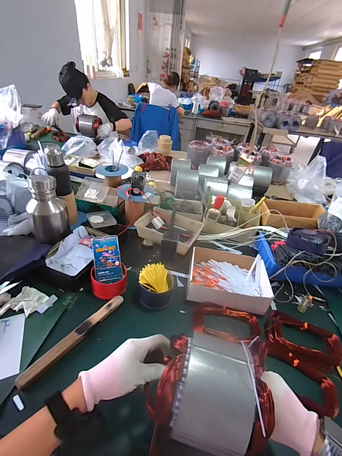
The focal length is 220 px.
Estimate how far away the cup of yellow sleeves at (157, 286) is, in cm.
64.7
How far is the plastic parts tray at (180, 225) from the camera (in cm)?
90.8
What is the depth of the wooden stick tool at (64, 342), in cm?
53.5
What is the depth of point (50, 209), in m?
0.700
